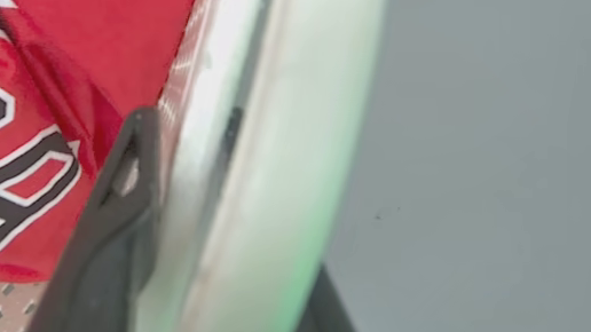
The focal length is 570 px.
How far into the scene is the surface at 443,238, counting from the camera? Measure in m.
~0.357 meters
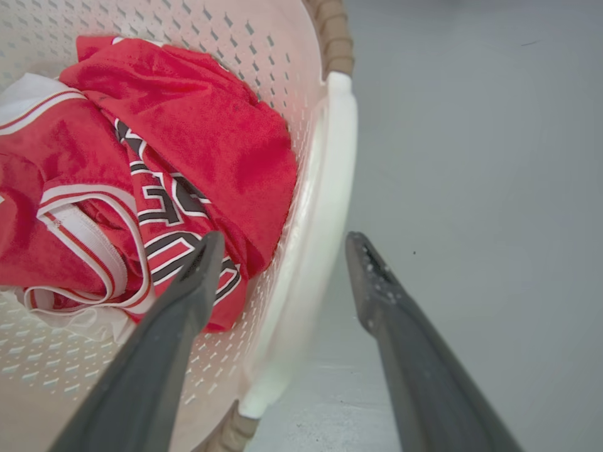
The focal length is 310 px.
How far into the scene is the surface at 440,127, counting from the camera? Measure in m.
~0.277 meters
